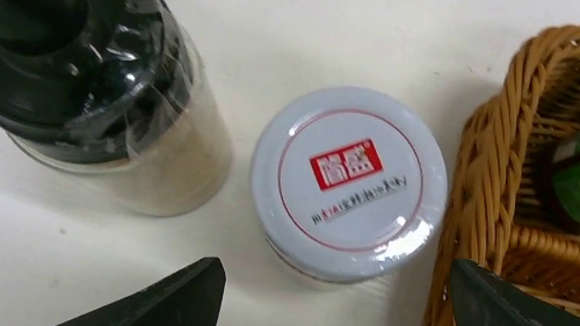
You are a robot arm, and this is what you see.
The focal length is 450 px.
**Question:** Determine the axial distance between the fingertips and the short red-and-white-lidded jar.
**Answer:** Around 15 mm

**Question:** am I lined up on the short red-and-white-lidded jar to within 16 mm
Answer yes or no.
**Answer:** No

